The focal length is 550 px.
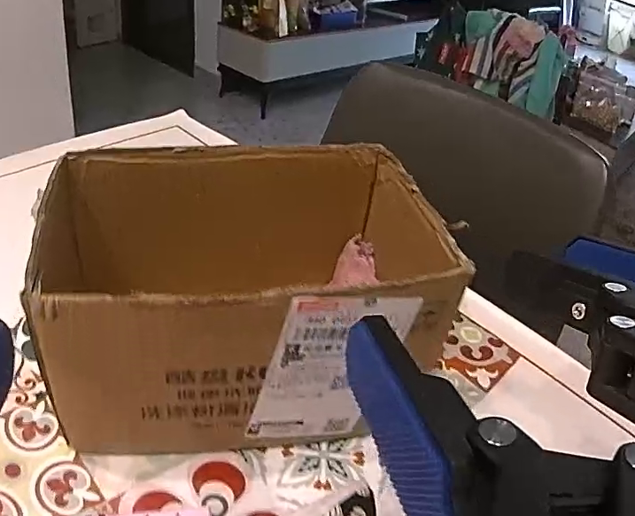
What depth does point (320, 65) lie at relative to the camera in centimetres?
258.8

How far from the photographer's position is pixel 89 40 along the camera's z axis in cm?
322.9

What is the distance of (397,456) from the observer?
103 mm

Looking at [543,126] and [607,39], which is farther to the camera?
[607,39]

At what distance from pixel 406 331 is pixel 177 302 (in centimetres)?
12.9

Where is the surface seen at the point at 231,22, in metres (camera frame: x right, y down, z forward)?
(-0.390, -1.149, 2.475)

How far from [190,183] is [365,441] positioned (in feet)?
0.724

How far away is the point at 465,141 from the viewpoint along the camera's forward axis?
1.919 feet

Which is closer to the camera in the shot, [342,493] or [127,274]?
[342,493]

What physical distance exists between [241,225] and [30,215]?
27.1 cm

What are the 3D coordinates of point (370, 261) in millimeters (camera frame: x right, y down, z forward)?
(40, 3, 410)

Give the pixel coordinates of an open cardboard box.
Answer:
[238, 288]

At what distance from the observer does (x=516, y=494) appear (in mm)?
79

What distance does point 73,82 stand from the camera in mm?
2739

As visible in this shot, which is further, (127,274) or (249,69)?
(249,69)

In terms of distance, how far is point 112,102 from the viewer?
8.447 feet

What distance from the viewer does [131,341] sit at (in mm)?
257

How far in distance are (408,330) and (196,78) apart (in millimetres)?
2891
